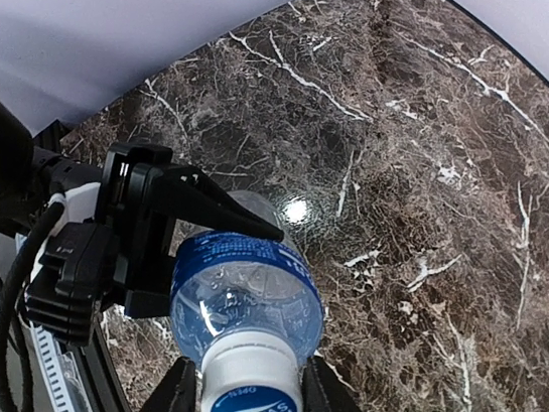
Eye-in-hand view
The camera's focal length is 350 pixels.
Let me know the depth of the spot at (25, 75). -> The camera is 17.0 in from the spot at (25, 75).
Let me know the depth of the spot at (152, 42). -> The camera is 20.6 in from the spot at (152, 42).
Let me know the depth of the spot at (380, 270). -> The camera is 13.7 in from the spot at (380, 270).
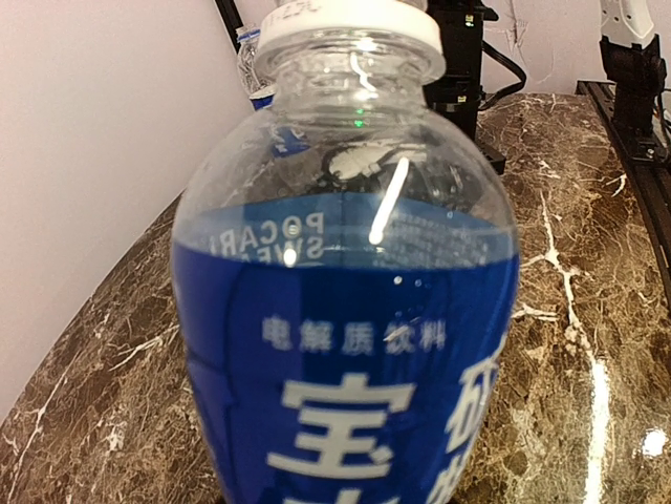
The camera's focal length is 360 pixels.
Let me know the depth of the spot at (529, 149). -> The camera is 16.2 in from the spot at (529, 149).
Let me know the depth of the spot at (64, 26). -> The camera is 15.5 in from the spot at (64, 26).
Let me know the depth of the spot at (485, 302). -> The camera is 2.1 in from the spot at (485, 302).
